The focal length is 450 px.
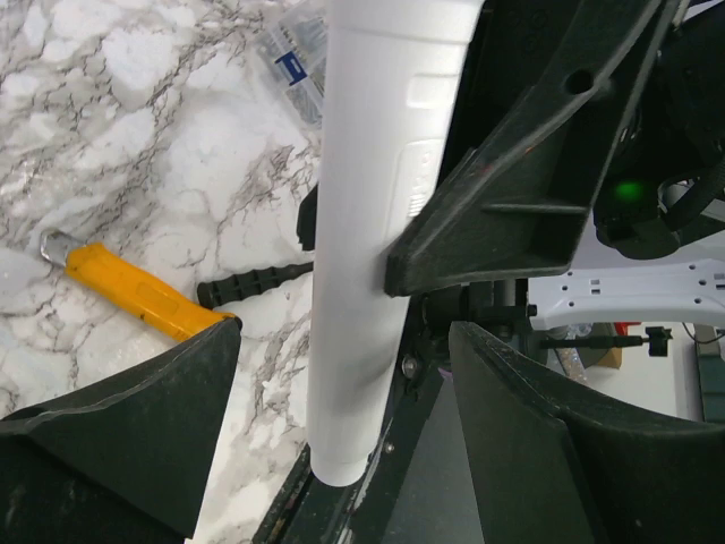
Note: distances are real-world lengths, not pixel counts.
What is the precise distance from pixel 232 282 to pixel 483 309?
27.8cm

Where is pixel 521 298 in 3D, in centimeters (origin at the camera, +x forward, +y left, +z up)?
(48.2, -17.0, -2.3)

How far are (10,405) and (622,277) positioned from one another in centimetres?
50.7

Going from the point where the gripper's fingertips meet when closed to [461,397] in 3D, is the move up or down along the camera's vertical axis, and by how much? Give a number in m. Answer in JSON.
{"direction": "down", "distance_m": 0.018}

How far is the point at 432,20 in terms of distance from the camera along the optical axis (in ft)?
0.31

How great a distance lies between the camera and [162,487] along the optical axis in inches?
3.62

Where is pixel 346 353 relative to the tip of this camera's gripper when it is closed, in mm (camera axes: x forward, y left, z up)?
(-5, 0, -6)

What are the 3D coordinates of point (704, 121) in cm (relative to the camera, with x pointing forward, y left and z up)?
(19.4, -15.0, 6.9)

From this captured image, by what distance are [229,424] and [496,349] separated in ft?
0.97

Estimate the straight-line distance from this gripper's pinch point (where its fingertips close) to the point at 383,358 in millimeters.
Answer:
15

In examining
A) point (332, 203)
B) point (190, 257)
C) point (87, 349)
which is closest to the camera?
point (332, 203)

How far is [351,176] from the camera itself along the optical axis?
0.11m

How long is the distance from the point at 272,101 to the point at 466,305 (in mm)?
312

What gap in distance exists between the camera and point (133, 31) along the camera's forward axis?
0.34 meters

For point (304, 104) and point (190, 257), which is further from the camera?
point (304, 104)

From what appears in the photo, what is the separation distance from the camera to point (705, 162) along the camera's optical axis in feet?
0.73

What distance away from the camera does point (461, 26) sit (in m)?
0.10

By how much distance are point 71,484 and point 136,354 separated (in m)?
0.27

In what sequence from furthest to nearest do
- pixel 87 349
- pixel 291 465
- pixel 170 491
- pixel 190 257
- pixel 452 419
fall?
pixel 452 419 → pixel 291 465 → pixel 190 257 → pixel 87 349 → pixel 170 491

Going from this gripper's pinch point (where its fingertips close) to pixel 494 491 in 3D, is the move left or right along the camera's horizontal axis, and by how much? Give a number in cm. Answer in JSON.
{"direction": "right", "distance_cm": 3.7}

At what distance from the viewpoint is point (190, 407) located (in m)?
0.11

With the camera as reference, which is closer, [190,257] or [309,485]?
[190,257]

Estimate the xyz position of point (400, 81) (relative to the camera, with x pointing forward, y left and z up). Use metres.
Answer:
(0.100, -0.008, 0.044)

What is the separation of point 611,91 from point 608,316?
1.198ft

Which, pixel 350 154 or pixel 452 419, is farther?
pixel 452 419

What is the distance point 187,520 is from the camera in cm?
10.6

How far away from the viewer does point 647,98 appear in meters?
0.21
